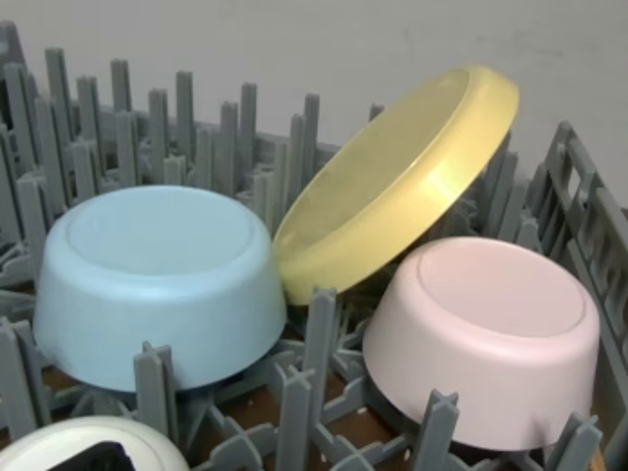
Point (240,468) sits 11 inches from the camera.
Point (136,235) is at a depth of 11 inches.
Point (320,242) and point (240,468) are 4 inches apart.
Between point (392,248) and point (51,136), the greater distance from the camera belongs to point (51,136).
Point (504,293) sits 10 inches from the camera.
